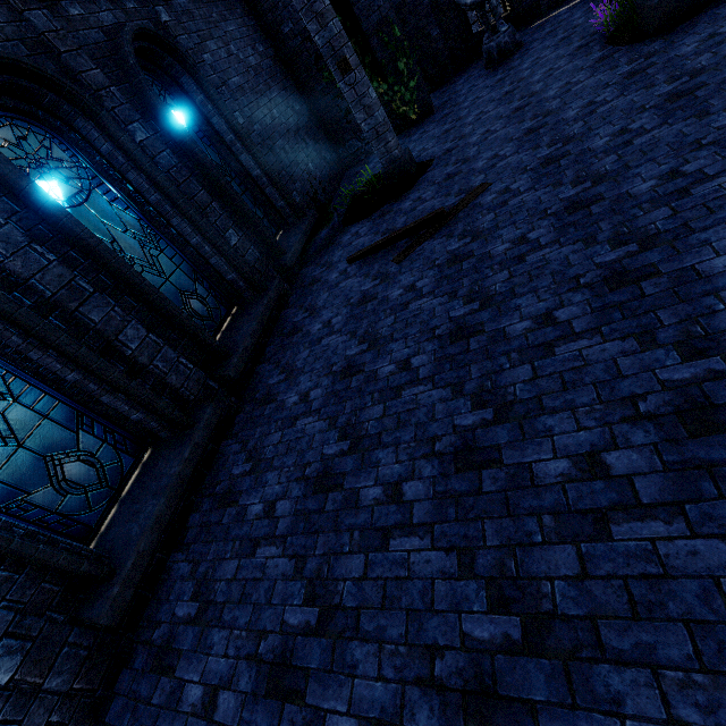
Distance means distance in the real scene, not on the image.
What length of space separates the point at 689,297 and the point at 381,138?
6794 mm

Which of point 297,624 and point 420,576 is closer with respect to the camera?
point 420,576

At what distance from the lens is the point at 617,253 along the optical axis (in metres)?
3.46

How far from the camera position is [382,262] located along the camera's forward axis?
619cm

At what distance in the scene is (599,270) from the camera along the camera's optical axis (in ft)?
11.3

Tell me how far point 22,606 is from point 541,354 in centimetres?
501

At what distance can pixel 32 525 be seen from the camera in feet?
11.9

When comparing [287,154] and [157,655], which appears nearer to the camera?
[157,655]

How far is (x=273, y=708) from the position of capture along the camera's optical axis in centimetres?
253

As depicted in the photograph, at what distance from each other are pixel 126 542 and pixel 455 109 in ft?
38.7

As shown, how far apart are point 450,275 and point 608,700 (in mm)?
4130

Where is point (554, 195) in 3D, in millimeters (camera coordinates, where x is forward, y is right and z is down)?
(4660, 2454, -2148)

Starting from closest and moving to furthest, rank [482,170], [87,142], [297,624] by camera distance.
[297,624], [87,142], [482,170]

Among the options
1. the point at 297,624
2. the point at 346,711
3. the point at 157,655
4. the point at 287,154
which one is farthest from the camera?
the point at 287,154

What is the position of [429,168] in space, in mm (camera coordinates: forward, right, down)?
(7973, 1458, -4273)

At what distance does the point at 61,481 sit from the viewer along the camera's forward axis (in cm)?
392

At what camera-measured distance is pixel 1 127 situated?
441cm

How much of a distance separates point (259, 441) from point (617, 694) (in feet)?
13.2

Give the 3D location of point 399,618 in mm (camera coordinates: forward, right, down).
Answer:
(2451, 249, 1727)

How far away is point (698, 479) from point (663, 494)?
0.64ft

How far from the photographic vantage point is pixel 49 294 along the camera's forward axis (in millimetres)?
3930

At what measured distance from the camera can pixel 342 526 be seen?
3.19m

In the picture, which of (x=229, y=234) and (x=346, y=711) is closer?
(x=346, y=711)
